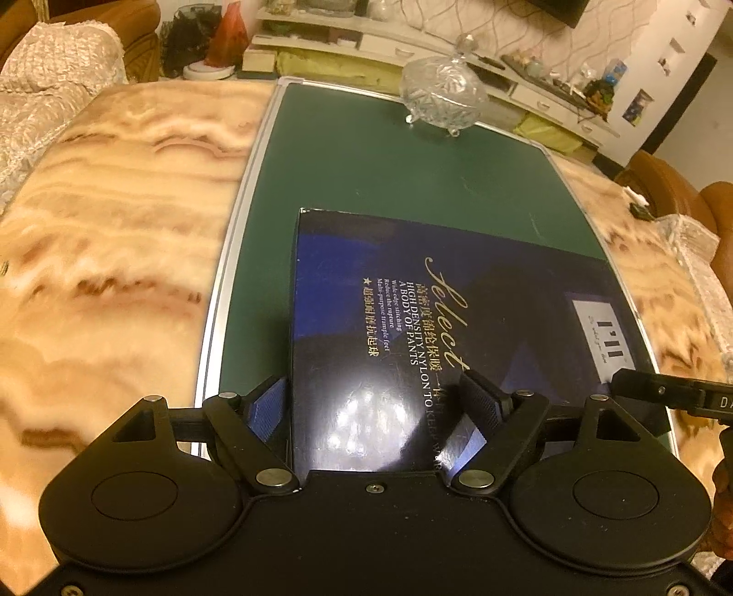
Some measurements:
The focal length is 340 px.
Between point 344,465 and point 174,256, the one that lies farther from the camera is point 174,256.
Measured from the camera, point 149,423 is 0.078 m away.
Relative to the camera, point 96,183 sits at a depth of 0.302 m.
